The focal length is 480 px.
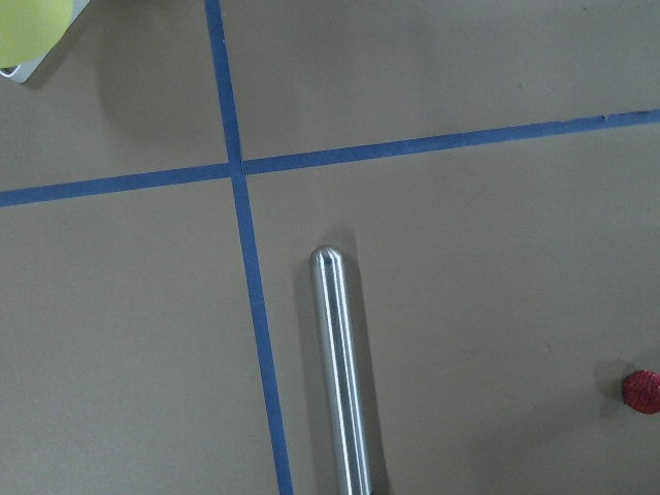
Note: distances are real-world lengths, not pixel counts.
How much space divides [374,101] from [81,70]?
7.59 inches

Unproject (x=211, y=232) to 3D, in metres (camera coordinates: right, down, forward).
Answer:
(-0.080, -0.012, 0.325)

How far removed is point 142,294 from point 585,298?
31.6 centimetres

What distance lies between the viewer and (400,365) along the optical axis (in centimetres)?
34.4

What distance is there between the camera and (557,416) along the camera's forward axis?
358 mm

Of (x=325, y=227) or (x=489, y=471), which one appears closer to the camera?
(x=325, y=227)

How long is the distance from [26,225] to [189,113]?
12.9 cm

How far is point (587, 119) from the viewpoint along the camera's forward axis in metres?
0.344

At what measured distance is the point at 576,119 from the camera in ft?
1.127

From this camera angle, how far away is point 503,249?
0.345 m

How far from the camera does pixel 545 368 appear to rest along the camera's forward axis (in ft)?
1.164

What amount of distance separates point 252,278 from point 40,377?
155 mm

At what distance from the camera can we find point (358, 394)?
33.8 centimetres

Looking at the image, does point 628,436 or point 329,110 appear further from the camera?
point 628,436

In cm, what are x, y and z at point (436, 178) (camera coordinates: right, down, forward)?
(7.5, -5.0, 33.7)

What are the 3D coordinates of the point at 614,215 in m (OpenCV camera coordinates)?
(0.208, -0.026, 0.351)

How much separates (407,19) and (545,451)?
329 mm

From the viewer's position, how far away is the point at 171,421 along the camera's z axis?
1.087 ft

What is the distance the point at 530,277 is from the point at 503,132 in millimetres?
106

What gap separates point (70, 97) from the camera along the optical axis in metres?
0.310
